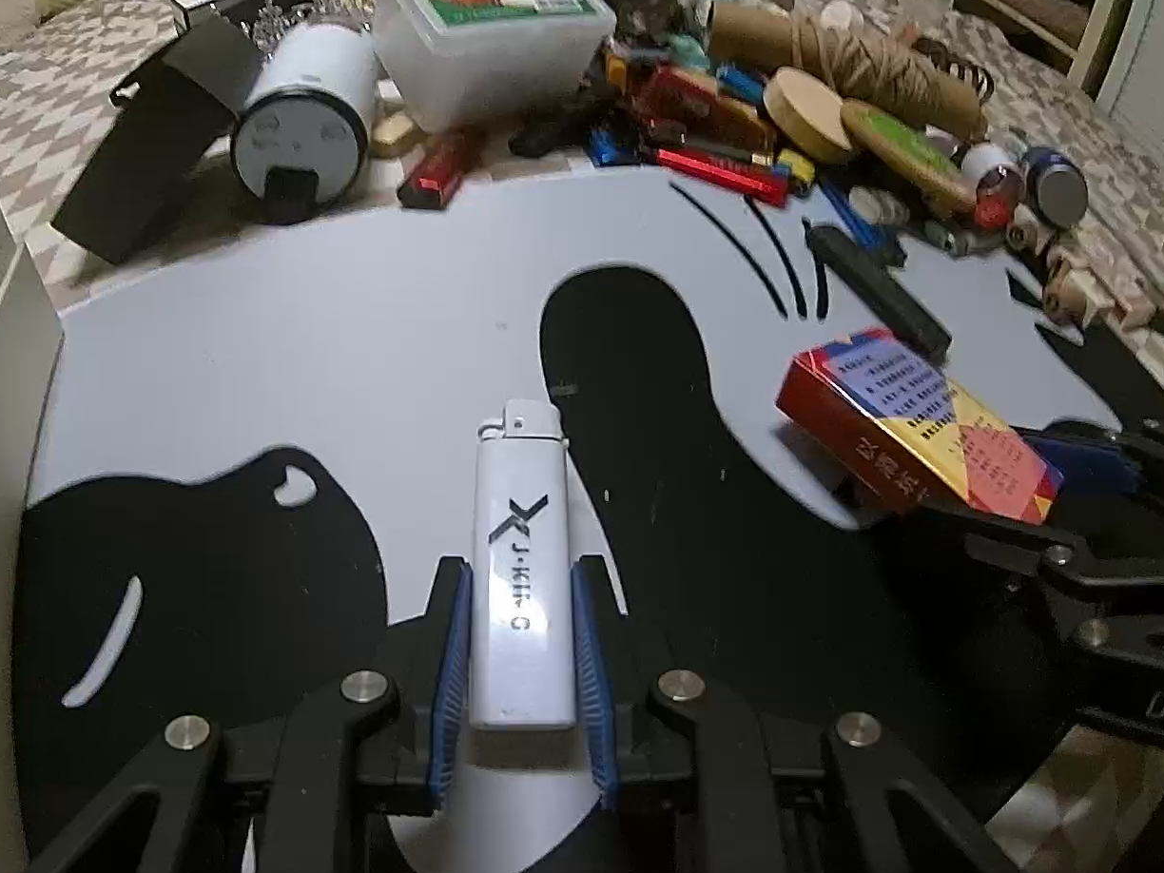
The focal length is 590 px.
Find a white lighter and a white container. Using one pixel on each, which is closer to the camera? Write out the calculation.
White lighter: at (519, 635), depth ≈ 11.1 cm
White container: at (487, 29), depth ≈ 21.1 cm
Compare the depths: 11.1 < 21.1
Closer: white lighter
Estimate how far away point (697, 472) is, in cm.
16.3
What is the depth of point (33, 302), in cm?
17.0
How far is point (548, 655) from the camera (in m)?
0.109
